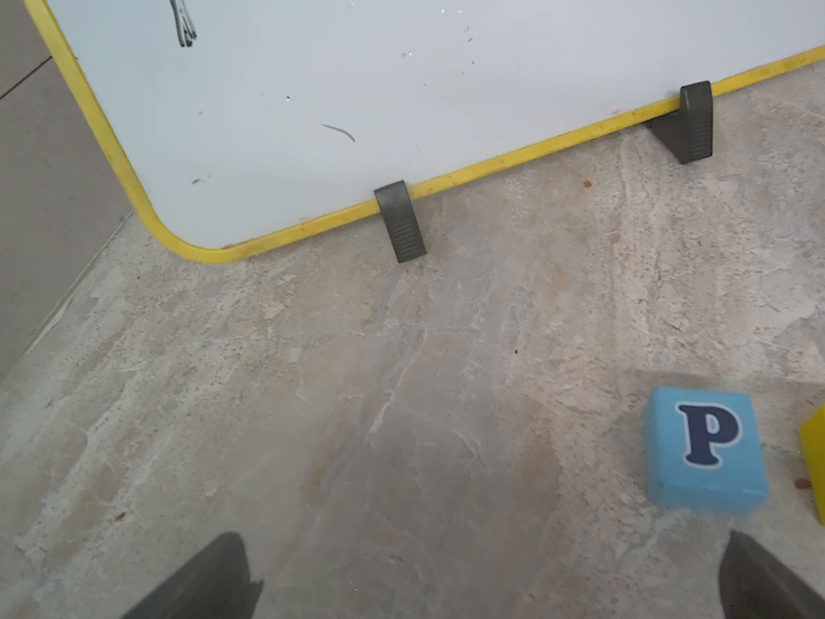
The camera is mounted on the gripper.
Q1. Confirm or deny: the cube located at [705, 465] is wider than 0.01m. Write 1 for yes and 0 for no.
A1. 1

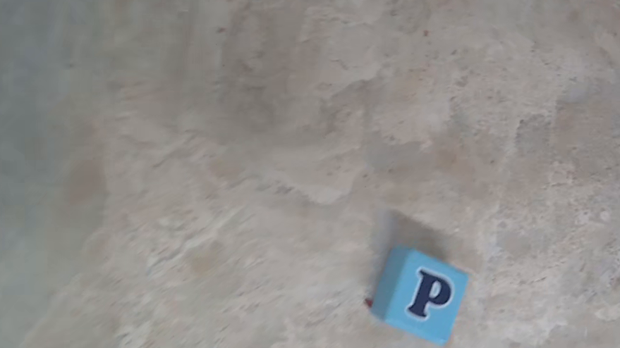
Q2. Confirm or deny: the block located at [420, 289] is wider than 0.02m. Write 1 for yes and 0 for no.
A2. 1

